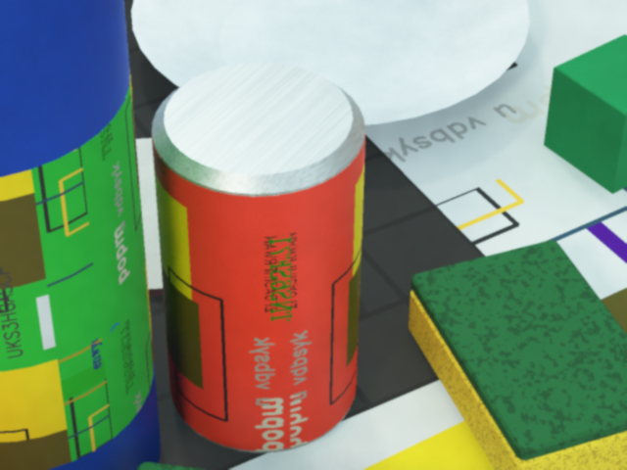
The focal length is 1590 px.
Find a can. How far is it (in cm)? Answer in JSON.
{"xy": [261, 253], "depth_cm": 48.2}
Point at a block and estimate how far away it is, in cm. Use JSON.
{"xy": [592, 114], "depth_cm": 64.5}
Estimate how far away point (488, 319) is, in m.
0.558
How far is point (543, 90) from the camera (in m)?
0.710
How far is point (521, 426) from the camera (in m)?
0.520
